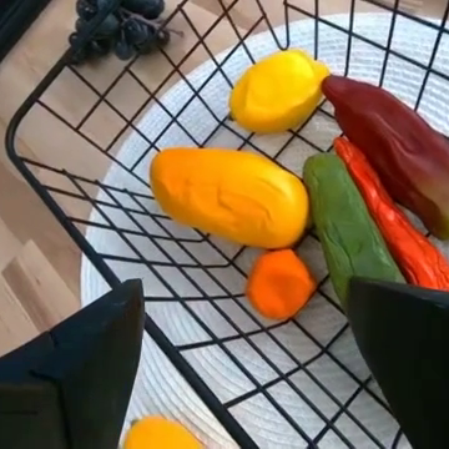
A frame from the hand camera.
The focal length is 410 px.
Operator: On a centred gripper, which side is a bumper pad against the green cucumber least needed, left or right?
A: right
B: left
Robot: B: left
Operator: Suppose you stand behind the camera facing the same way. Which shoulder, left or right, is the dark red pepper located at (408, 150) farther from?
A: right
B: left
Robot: B: left
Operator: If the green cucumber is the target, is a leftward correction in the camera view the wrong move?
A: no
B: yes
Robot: B: yes
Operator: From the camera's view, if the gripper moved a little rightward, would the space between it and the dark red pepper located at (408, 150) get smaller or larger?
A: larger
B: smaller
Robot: B: smaller
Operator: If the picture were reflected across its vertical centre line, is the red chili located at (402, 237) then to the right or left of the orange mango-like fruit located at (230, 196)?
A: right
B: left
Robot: B: left
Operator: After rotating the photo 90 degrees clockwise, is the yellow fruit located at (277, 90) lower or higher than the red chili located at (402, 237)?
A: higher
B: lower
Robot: A: higher
